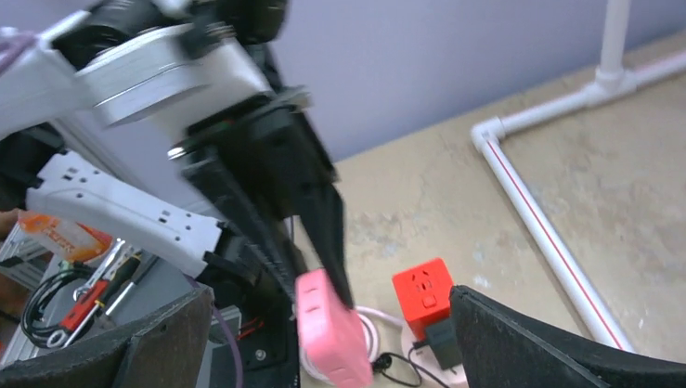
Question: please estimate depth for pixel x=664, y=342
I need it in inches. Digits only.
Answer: 15.2

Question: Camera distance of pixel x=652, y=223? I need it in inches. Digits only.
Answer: 18.4

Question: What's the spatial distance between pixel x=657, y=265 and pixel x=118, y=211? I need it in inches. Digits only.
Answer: 23.3

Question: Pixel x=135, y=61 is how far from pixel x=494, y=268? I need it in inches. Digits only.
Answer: 18.2

